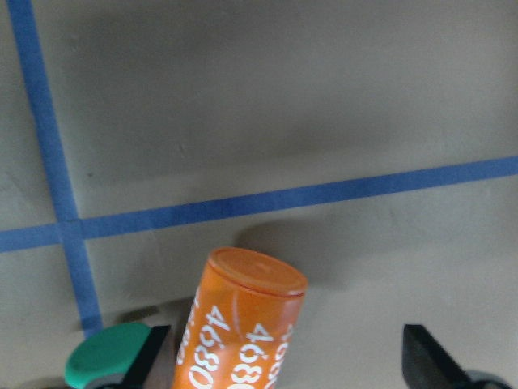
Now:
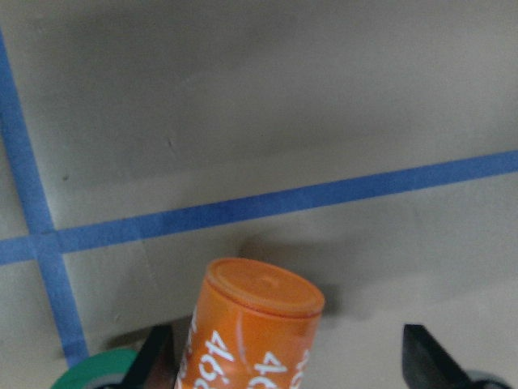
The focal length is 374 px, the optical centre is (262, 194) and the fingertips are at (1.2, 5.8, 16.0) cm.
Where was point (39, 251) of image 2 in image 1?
[64, 236]
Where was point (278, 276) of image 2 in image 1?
[269, 263]
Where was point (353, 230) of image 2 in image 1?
[337, 226]
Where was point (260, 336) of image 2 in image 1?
[252, 310]
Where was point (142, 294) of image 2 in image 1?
[152, 276]
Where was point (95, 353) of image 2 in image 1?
[108, 326]
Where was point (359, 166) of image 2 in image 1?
[344, 171]
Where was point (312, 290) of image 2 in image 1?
[298, 275]
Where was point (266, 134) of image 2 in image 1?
[264, 141]
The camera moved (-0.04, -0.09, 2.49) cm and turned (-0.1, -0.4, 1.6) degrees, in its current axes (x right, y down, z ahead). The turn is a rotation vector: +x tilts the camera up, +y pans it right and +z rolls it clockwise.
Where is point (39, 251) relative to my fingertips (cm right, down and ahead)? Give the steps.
Same point in image 1: (64, 236)
Lens distortion: small
Without the rotation = (64, 236) rotated by (0.1, 0.4, -1.6) degrees = (69, 241)
Parallax in x = 69 - 39 = 30 px
Pixels from centre = 69 - 262 = -193 px
Depth = (focal length * move right - pixels from centre * move ahead) / parallax = (374 * (-0.04) - (-193) * 2.49) / 30 = (-14.96 - (-480.57)) / 30 = 465.61 / 30 = 15.5 cm
Right of the camera = (x - centre x) * depth / focal length = (39 - 262) * 15.5 / 374 = -9.2 cm
Down from the camera = (y - centre y) * depth / focal length = (251 - 194) * 15.5 / 374 = 2.4 cm
From the fingertips = (right, down, depth) - fingertips = (-9.2, 2.4, 15.5) - (1.2, 5.8, 16.0) = (-10.4, -3.4, -0.5) cm
Between the fingers? no
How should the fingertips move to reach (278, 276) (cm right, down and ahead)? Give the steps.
Same point in image 1: (269, 263)
Lens distortion: small, but the shift is too small to rely on once the turn is undone
Estimated depth ≈ 14.6 cm
Right of the camera = (x - centre x) * depth / focal length = (278 - 262) * 14.6 / 374 = 0.6 cm
Down from the camera = (y - centre y) * depth / focal length = (276 - 194) * 14.6 / 374 = 3.2 cm
From the fingertips = (right, down, depth) - fingertips = (0.6, 3.2, 14.6) - (1.2, 5.8, 16.0) = (-0.6, -2.6, -1.4) cm
Between the fingers? no
